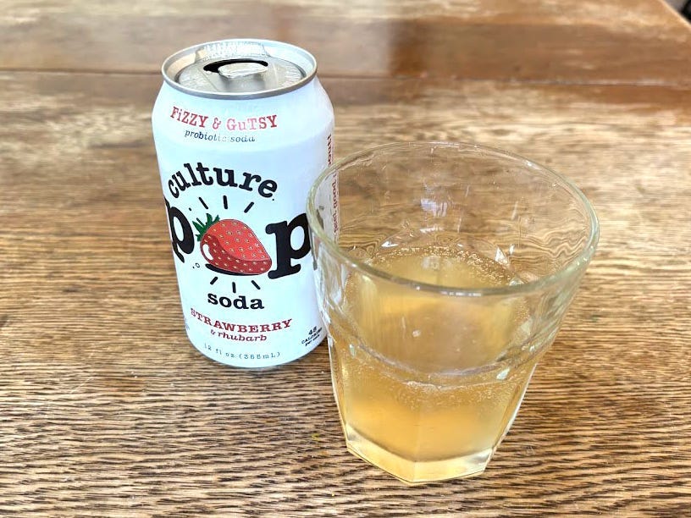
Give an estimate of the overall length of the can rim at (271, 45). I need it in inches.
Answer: Approx. 2.2 inches.
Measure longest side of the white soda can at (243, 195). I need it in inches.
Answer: Approx. 4.4 inches.
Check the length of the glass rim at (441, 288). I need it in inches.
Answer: Approx. 3.6 inches.
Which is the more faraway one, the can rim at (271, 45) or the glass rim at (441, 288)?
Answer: The can rim.
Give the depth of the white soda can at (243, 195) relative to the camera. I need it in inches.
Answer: Approx. 12.6 inches.
